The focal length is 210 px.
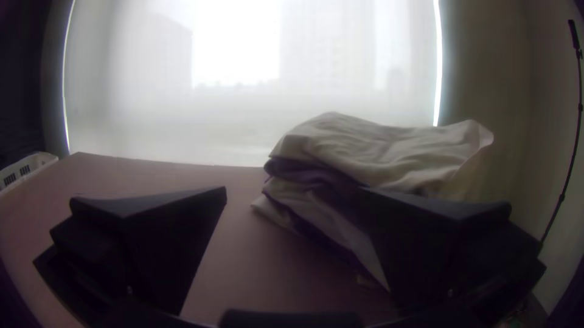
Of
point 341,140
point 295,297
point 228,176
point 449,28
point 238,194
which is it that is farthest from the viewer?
point 449,28

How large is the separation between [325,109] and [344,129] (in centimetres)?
38.3

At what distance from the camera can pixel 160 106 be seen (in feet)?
2.198

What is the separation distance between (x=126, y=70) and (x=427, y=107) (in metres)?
1.208

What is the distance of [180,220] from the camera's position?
6.2 cm

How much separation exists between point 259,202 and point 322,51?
1.669ft

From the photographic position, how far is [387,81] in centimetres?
65.2

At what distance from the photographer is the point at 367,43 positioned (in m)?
0.622

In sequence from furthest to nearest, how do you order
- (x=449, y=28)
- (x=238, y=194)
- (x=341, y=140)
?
1. (x=449, y=28)
2. (x=238, y=194)
3. (x=341, y=140)

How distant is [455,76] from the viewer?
627mm

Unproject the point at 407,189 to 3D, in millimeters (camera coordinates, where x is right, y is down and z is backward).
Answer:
(109, 48, -172)

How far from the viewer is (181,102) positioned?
0.670 meters

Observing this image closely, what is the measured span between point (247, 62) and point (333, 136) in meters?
0.484

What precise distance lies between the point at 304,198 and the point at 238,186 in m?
0.249

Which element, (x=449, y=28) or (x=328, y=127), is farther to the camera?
(x=449, y=28)

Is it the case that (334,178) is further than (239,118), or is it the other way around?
(239,118)

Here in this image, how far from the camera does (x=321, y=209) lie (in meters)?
0.229

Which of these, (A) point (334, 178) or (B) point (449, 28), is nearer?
(A) point (334, 178)

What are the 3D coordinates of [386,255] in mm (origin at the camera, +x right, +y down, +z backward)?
(40, 50, -72)

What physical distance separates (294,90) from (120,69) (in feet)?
2.443

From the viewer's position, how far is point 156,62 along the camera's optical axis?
2.065 ft

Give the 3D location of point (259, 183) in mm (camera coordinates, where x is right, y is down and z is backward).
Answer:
(-77, 104, -476)

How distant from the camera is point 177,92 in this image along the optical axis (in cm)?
66.1
